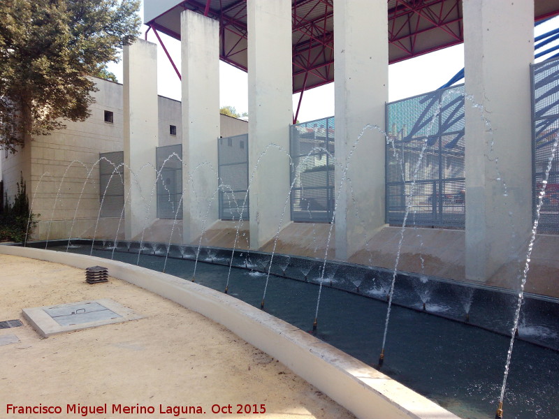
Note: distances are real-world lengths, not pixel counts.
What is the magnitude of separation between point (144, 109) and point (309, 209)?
9464 mm

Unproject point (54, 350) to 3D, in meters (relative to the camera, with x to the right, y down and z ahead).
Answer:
(-2.17, 1.37, 3.97)

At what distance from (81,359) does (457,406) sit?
320 centimetres

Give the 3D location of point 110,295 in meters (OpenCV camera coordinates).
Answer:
(-2.65, 1.36, 6.46)

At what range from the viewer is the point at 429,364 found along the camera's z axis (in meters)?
3.99

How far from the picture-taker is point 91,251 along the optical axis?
1475cm

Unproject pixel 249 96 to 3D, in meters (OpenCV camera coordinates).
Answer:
(-0.84, -3.20, 11.57)

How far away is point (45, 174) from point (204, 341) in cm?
1654

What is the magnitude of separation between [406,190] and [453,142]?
1443 mm

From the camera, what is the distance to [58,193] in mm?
18125

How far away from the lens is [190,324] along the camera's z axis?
4.80 metres

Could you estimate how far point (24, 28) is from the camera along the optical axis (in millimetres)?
12945

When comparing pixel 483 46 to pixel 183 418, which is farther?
pixel 483 46

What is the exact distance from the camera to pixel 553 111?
673cm

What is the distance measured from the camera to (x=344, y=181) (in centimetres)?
894

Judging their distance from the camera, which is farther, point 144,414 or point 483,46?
point 483,46

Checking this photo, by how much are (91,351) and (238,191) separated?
10.0 meters

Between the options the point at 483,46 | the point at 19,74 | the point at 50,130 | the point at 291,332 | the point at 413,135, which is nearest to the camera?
the point at 291,332

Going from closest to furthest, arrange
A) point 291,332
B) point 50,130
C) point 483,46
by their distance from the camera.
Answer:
point 291,332 < point 483,46 < point 50,130

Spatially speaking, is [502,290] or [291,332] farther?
[502,290]

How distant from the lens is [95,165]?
19.6 meters

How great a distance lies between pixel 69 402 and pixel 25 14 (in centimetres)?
1426

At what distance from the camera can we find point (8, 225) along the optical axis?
54.0 ft
